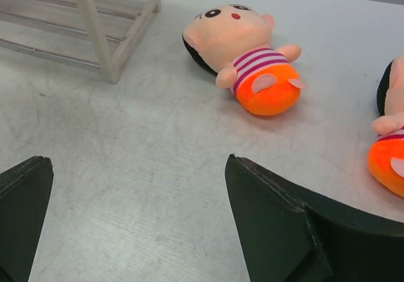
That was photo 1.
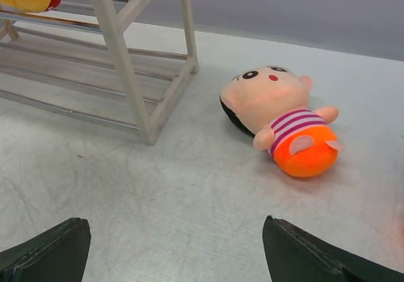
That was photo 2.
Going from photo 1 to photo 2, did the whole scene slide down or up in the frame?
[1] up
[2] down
[2] down
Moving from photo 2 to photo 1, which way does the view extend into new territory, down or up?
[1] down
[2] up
[1] down
